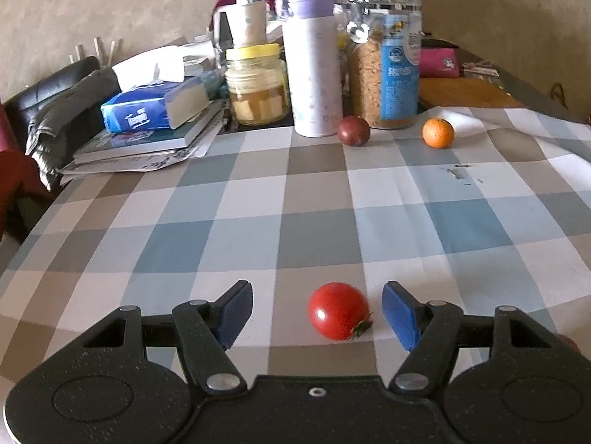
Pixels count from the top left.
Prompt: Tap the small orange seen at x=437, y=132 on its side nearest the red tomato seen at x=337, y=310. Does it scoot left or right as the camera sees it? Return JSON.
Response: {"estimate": "right"}

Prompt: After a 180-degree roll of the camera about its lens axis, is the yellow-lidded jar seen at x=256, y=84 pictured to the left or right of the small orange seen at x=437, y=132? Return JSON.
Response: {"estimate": "right"}

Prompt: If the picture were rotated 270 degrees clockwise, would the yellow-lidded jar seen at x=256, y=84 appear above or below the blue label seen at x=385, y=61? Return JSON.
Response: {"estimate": "below"}

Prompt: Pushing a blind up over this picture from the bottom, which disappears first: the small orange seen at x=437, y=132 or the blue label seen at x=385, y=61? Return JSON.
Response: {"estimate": "the small orange"}

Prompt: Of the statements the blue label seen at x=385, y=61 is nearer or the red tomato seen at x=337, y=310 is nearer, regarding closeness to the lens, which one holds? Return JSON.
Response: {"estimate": "the red tomato is nearer"}

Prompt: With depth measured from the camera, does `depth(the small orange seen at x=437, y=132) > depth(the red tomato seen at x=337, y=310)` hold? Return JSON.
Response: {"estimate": "yes"}

